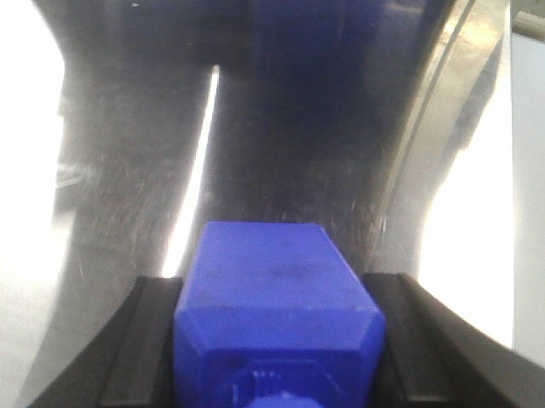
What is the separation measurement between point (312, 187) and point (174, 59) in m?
0.176

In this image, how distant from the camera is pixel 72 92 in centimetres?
35.9

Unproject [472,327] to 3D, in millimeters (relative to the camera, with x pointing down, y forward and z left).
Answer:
(27, 83, -39)

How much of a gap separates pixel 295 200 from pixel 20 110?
237 mm

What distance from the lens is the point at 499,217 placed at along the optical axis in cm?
29.3

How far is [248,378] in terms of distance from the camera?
73mm

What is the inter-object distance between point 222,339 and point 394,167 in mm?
274

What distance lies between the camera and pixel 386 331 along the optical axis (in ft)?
0.275

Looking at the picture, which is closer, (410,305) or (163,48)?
(410,305)

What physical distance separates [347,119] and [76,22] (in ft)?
0.891

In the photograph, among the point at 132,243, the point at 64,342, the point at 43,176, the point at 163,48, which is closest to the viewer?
the point at 64,342

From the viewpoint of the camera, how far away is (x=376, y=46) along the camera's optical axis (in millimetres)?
391

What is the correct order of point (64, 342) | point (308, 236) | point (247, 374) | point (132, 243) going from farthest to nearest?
point (132, 243), point (64, 342), point (308, 236), point (247, 374)

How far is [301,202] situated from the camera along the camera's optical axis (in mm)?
310

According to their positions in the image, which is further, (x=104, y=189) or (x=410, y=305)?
(x=104, y=189)

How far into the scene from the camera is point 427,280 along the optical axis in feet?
0.929

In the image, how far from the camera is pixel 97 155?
12.88 inches

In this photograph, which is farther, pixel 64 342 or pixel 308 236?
pixel 64 342

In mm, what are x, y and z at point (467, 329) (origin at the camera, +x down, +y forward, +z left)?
(27, 82, -38)

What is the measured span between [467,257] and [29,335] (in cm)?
28.7

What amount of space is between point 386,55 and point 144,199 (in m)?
0.247

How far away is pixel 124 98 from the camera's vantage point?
14.03 inches

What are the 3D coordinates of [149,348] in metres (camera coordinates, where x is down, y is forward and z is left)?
(0.030, 0.079, 0.023)
